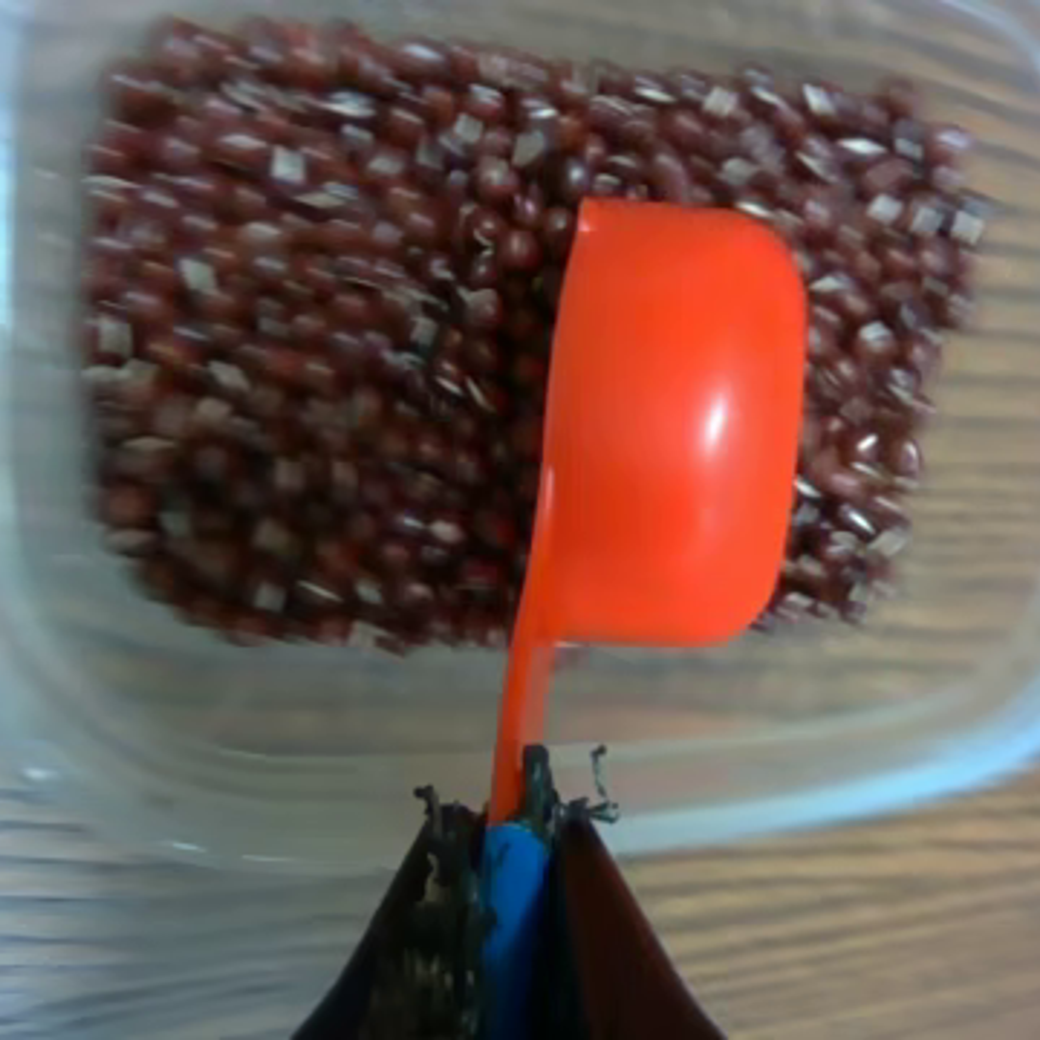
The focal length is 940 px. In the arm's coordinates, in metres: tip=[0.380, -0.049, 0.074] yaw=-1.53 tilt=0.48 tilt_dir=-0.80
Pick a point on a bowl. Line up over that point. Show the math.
Bowl: pixel (238, 755)
Going straight down, the gripper lands at: (375, 656)
Gap right in the picture ≈ -0.025 m
Gap up in the picture ≈ -0.015 m
Picture right, in the arm's axes = (cos(yaw), sin(yaw)) = (cos(-1.53), sin(-1.53)) = (0.041, -0.999)
Picture up, in the arm's axes = (-sin(yaw), cos(yaw)) = (0.999, 0.041)
Move = gap right × picture right + gap up × picture up = -0.025 × (0.041, -0.999) + (-0.015) × (0.999, 0.041) = (-0.016, 0.024) m
Target = tip + move = (0.380, -0.049) + (-0.016, 0.024) = (0.364, -0.025) m
Length of the move = √((-0.016)² + 0.024²) = 0.029 m
Lined up to begin with (within 0.02 m)? 0.029 ≥ 0.02, so no
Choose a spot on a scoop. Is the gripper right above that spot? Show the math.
Scoop: pixel (680, 316)
Going straight down, the gripper lands at: (375, 656)
Gap right in the picture ≈ 0.025 m
Gap up in the picture ≈ 0.057 m
Picture right, in the arm's axes = (cos(yaw), sin(yaw)) = (cos(-1.53), sin(-1.53)) = (0.041, -0.999)
Picture up, in the arm's axes = (-sin(yaw), cos(yaw)) = (0.999, 0.041)
Move = gap right × picture right + gap up × picture up = 0.025 × (0.041, -0.999) + 0.057 × (0.999, 0.041) = (0.058, -0.023) m
Target = tip + move = (0.380, -0.049) + (0.058, -0.023) = (0.438, -0.072) m
Length of the move = √(0.058² + (-0.023)²) = 0.062 m
Lined up (within 0.02 m)? 0.062 ≥ 0.02, so no
